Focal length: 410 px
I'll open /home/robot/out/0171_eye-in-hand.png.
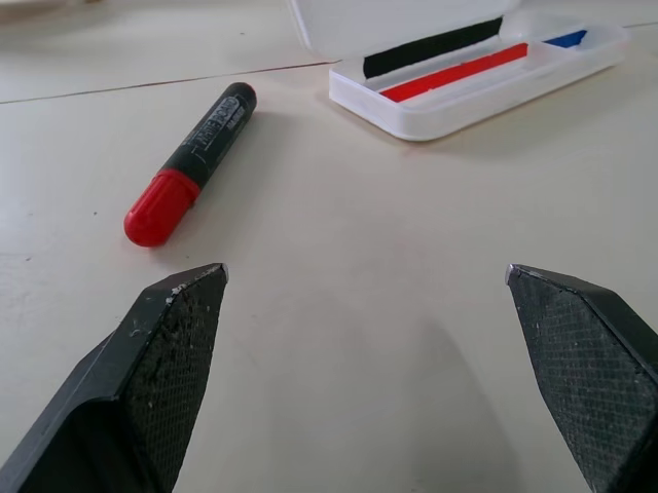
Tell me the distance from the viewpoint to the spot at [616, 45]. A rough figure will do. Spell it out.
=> twenty-five centimetres
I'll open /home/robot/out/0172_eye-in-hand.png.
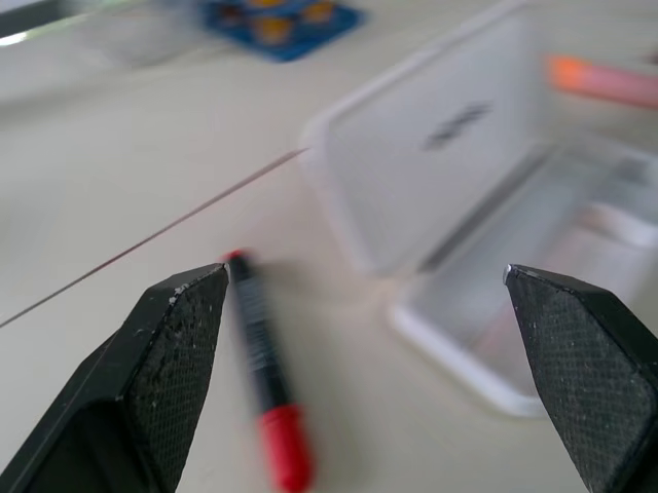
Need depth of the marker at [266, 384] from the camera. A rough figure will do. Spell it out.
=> eighteen centimetres
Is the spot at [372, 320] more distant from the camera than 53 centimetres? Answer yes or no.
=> no
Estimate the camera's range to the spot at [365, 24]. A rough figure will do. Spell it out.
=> forty-four centimetres
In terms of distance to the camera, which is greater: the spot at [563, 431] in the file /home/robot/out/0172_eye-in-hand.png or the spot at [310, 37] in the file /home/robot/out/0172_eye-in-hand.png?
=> the spot at [310, 37] in the file /home/robot/out/0172_eye-in-hand.png
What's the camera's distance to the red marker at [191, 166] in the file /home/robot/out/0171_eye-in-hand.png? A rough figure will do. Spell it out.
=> eighteen centimetres
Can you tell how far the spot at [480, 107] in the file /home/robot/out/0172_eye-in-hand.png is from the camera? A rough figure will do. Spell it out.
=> twenty-three centimetres
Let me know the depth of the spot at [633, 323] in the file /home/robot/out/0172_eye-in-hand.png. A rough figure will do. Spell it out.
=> seven centimetres
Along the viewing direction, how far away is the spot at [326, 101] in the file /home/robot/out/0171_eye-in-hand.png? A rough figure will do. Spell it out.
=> twenty-five centimetres
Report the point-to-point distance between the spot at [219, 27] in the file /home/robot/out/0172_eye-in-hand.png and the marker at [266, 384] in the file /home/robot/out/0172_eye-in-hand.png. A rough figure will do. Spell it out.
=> forty centimetres
